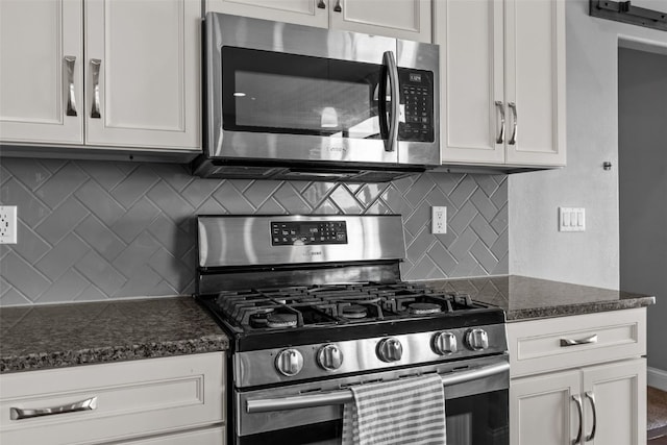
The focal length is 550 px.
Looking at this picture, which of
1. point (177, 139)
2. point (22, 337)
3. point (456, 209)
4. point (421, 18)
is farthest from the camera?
point (456, 209)

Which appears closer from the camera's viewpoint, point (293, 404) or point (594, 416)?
point (293, 404)

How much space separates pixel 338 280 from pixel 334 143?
0.58 metres

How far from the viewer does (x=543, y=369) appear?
69.7 inches

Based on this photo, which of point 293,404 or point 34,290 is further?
point 34,290

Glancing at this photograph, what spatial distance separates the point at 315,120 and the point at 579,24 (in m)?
1.68

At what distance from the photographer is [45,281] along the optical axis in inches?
69.6

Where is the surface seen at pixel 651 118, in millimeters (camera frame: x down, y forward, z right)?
(-714, 3756, 2181)

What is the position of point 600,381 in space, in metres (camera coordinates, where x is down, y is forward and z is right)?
(0.55, 1.88, 0.92)

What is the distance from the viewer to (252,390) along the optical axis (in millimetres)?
1325

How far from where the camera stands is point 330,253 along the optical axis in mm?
2062

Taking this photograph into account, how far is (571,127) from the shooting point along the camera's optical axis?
2.67 meters

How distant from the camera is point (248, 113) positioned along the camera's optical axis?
1676 mm

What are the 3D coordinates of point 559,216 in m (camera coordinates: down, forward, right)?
(-0.03, 2.64, 1.09)

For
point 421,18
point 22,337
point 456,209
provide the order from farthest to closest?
1. point 456,209
2. point 421,18
3. point 22,337

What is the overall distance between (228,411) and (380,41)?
4.12 feet

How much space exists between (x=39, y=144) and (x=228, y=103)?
1.75 ft

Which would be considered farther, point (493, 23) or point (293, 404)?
point (493, 23)

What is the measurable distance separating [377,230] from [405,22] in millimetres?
780

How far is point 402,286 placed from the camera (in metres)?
2.03

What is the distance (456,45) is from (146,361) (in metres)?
1.52

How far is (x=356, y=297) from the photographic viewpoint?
1.75 metres

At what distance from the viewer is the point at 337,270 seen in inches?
82.3
